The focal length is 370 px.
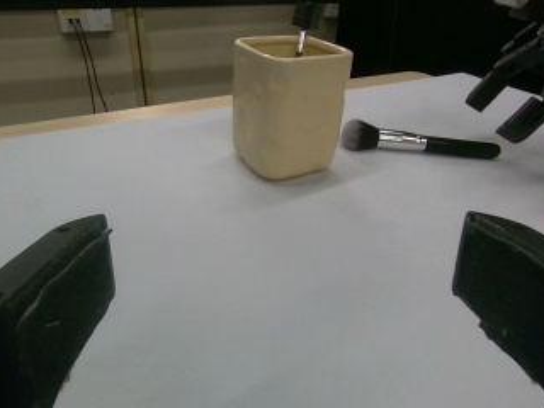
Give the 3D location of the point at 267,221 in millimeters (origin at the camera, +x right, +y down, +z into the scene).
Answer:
(-4, 14, 289)

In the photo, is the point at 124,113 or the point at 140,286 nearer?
the point at 140,286

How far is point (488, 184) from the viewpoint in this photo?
0.364m

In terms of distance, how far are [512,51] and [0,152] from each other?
1.765ft

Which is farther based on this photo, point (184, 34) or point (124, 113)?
point (184, 34)

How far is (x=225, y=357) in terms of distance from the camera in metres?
0.190

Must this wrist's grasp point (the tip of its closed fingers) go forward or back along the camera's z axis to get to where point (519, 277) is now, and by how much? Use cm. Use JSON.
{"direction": "back", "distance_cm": 3.7}

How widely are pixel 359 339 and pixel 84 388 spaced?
0.143 meters

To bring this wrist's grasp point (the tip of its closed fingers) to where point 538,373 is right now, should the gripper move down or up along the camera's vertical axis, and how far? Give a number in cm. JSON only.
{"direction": "down", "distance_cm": 2.5}

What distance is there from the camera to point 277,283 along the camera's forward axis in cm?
23.6

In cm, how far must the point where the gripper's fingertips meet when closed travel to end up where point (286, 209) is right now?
19.0

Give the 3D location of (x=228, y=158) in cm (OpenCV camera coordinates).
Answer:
(-4.4, -4.5, 36.7)

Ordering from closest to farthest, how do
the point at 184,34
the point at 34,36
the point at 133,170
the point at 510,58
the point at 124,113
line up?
1. the point at 133,170
2. the point at 510,58
3. the point at 124,113
4. the point at 34,36
5. the point at 184,34

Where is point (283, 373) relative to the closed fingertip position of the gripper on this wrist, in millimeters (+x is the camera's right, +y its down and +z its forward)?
(3, 78, 72)

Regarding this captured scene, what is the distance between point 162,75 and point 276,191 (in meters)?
1.370

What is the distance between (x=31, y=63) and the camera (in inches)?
47.22

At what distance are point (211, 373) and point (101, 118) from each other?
0.418 m

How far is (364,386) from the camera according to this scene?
184mm

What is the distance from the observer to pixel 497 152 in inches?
15.82

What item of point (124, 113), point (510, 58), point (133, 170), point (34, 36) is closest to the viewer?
point (133, 170)

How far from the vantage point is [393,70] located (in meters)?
1.545

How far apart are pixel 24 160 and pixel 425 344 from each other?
36.8cm

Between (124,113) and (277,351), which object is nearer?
(277,351)

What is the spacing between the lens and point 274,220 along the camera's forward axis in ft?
0.955

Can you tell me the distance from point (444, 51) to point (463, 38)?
0.274ft

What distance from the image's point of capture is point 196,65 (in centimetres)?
156.1

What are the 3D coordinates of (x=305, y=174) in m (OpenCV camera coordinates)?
(0.030, -0.028, 0.346)
